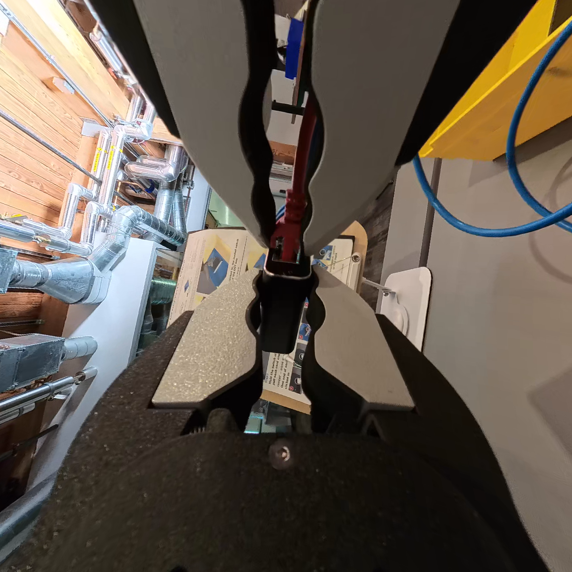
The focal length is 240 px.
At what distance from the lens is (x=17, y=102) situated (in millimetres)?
2082

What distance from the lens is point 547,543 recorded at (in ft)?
0.652

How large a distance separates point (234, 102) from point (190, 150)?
0.022 m

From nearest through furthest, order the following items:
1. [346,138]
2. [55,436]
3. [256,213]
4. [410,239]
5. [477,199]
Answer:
[346,138]
[256,213]
[477,199]
[410,239]
[55,436]

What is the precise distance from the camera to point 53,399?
2.560 m

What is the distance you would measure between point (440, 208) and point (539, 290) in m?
0.132

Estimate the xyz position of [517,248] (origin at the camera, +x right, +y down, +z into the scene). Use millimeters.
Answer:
(260, -43, 269)

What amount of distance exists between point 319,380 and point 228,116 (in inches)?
3.09

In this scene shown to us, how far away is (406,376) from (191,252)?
1.888ft

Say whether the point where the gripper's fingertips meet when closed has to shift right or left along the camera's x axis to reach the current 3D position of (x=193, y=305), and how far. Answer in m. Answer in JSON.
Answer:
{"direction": "left", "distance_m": 0.195}

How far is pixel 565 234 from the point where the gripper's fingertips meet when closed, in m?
0.281

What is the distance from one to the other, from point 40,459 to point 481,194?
407.4 cm

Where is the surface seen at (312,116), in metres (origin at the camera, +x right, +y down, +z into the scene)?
(0.009, -0.060, 0.084)

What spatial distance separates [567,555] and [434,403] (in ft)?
0.921

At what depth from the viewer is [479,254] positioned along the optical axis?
32.1 cm

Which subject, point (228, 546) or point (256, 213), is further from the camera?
point (256, 213)

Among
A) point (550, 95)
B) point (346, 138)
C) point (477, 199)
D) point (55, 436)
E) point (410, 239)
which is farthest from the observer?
point (55, 436)

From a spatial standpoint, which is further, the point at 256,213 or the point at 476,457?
the point at 256,213

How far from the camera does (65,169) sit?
8.636 feet

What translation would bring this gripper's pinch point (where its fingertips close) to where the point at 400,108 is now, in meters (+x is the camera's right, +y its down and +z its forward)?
(0.028, -0.034, -0.087)

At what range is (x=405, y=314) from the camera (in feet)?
1.490

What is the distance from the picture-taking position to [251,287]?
0.354 feet

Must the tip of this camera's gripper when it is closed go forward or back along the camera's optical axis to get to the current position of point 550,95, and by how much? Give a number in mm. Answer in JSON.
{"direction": "forward", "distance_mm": 71}

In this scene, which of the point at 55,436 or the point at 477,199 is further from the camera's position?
the point at 55,436

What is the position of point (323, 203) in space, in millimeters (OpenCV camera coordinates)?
(13, -28, 81)

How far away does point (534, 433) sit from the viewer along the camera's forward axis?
0.729ft

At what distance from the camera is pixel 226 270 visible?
0.479 metres
